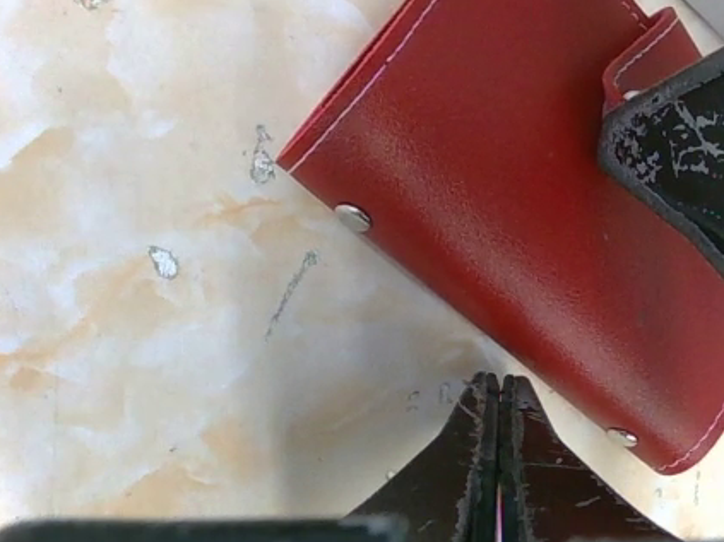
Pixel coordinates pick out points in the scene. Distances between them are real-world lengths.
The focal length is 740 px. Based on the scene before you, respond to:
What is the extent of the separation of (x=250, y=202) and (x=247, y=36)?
1.19 inches

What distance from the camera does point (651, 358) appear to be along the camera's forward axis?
0.144 metres

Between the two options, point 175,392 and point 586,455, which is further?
point 586,455

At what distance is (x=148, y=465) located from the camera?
133 millimetres

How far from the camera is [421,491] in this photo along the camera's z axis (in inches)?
3.51

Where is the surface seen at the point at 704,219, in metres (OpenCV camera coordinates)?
(0.057, -0.009, 0.116)

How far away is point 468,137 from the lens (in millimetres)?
132

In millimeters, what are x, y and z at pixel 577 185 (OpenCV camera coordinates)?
(42, -17, 139)

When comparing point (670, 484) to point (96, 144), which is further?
point (670, 484)

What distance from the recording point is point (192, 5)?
13.9 cm

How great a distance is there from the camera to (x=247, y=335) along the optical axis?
0.139 m

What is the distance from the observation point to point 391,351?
0.146 meters

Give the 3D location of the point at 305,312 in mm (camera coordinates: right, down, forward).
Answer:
(-10, 8, 142)

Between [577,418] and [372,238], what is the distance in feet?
0.210

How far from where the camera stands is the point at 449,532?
0.246 feet

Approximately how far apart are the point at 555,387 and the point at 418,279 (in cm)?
3.5

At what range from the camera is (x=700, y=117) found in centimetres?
11.1

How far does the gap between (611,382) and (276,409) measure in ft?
0.212

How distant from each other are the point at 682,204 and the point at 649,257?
0.026 metres

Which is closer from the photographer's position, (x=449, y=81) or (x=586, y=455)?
(x=449, y=81)
